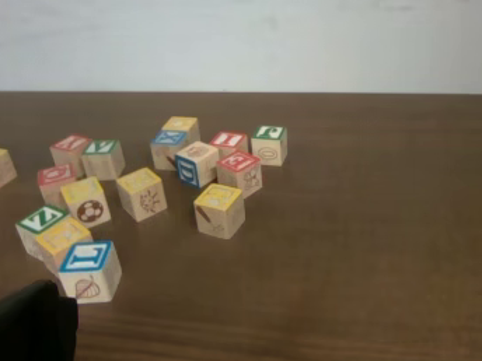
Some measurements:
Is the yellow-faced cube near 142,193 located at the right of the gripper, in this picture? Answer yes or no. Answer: no
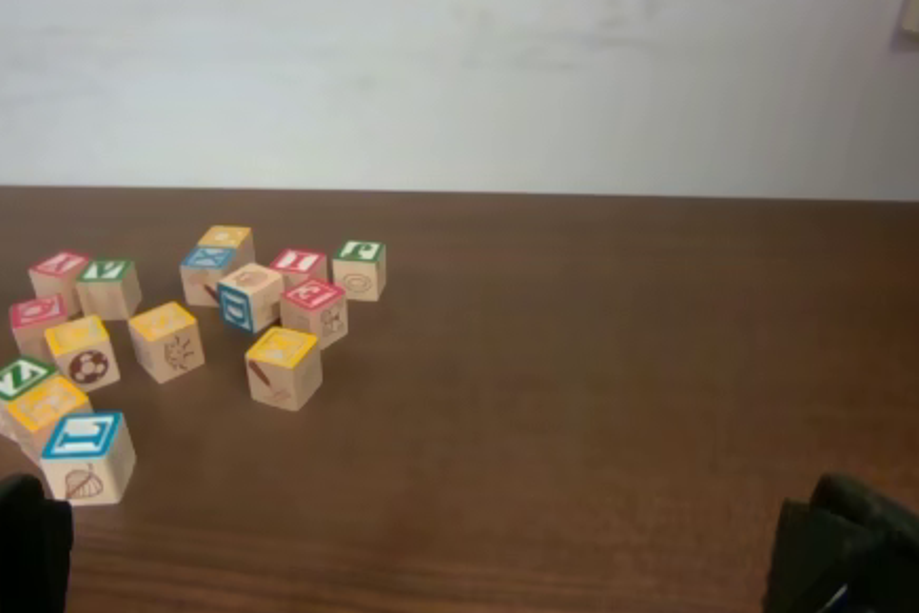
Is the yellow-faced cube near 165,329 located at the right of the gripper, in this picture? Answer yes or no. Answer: no
